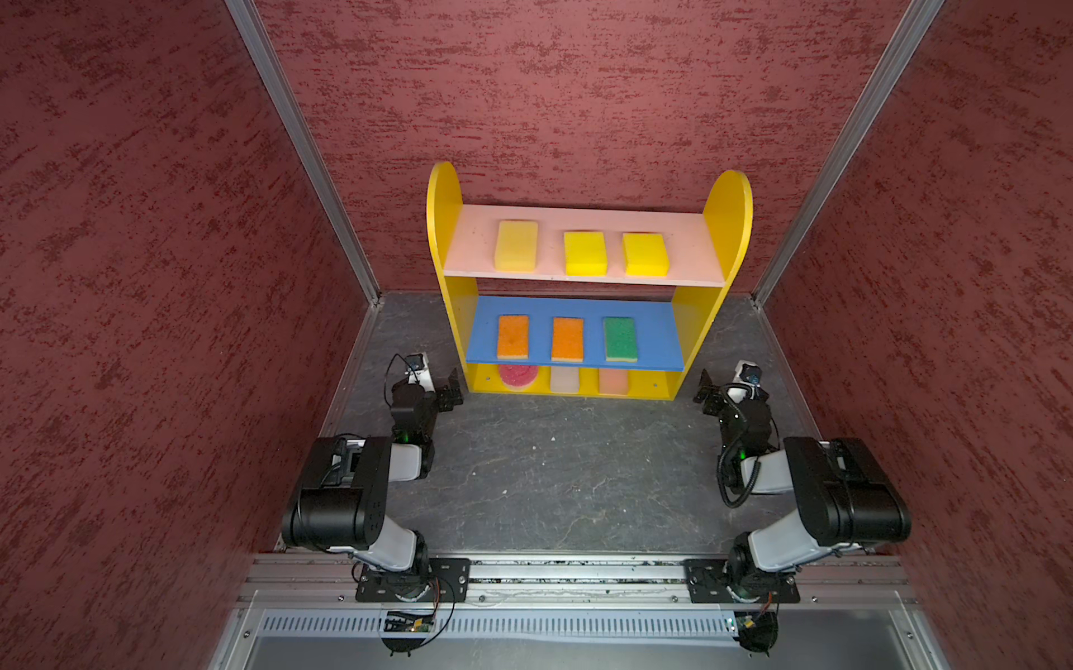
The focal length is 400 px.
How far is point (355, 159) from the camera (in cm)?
94.8
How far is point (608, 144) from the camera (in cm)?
90.6
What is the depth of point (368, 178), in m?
0.983
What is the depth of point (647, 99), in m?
0.833
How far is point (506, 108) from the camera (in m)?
0.849
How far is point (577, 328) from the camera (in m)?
0.951
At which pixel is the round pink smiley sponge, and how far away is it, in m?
(514, 375), 0.997 m
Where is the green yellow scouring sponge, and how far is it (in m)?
(621, 334), 0.938 m
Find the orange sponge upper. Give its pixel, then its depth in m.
(513, 331), 0.942 m
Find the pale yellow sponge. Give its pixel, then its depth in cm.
(515, 252), 69.9 cm
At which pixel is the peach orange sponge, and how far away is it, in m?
(612, 382), 1.000 m
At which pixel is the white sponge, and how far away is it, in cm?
(566, 381), 100.1 cm
